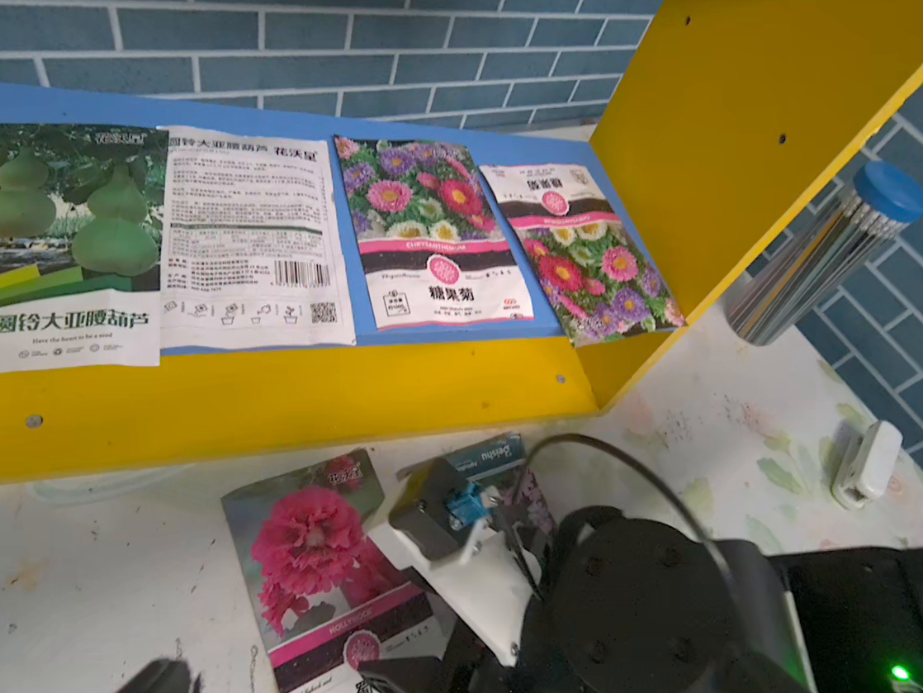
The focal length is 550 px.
Versus the mixed-flower packet at (607, 294), is the flower packet at (337, 607) further right or further left in the image?
left
Relative to the photo, should the flower packet at (337, 607) be pushed down or up so it arrives at the mixed-flower packet at (607, 294)?
up
